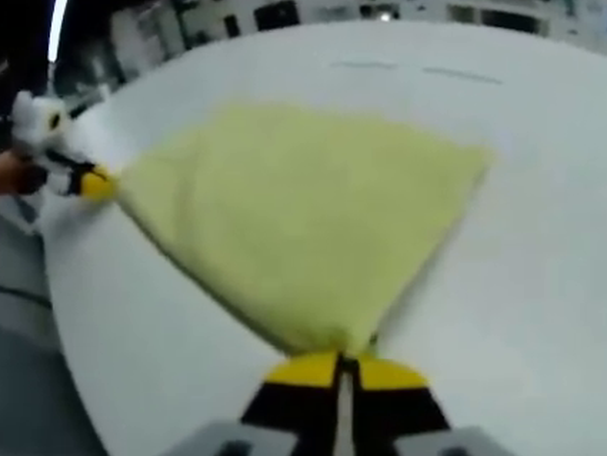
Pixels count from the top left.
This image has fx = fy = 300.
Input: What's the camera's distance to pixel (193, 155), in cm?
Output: 31.5
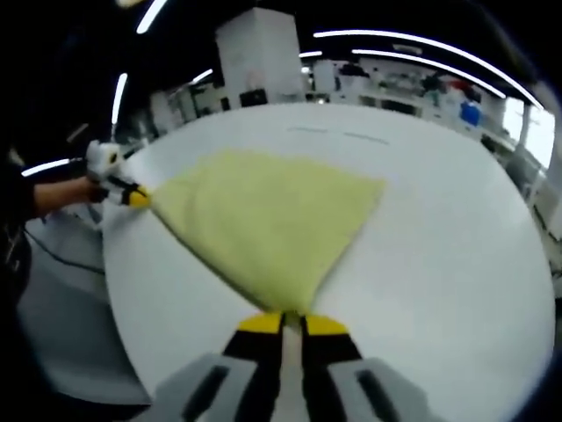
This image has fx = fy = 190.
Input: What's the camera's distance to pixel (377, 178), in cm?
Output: 24.6
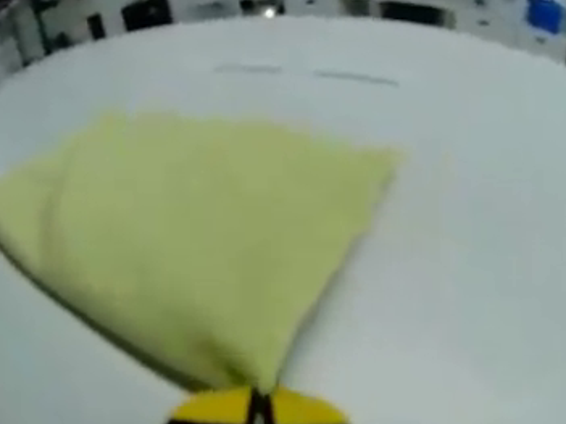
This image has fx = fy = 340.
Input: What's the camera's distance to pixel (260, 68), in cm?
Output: 48.5
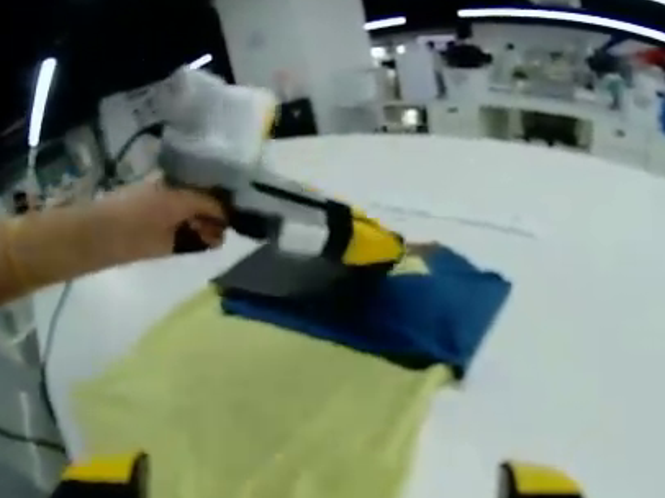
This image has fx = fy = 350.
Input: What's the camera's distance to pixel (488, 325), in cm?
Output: 29.7
